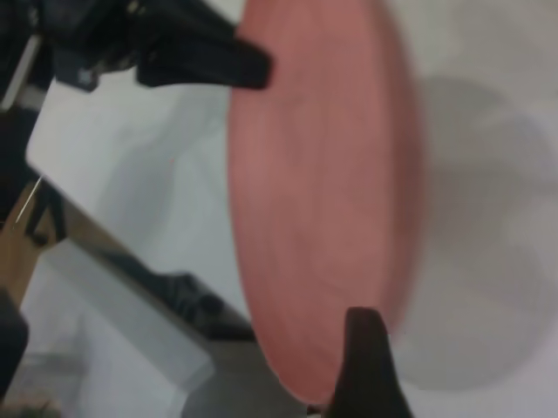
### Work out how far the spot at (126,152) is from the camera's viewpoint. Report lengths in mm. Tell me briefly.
Close to 613 mm.

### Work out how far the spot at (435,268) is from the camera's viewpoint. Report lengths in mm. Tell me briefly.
Close to 339 mm.

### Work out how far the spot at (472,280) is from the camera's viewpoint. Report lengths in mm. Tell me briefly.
Close to 322 mm.

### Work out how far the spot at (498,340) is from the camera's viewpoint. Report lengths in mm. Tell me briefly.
Close to 305 mm.

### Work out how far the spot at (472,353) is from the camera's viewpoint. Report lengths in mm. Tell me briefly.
Close to 313 mm.

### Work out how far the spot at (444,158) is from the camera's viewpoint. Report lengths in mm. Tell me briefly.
Close to 353 mm.

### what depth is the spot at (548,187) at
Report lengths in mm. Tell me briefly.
Depth: 306 mm.

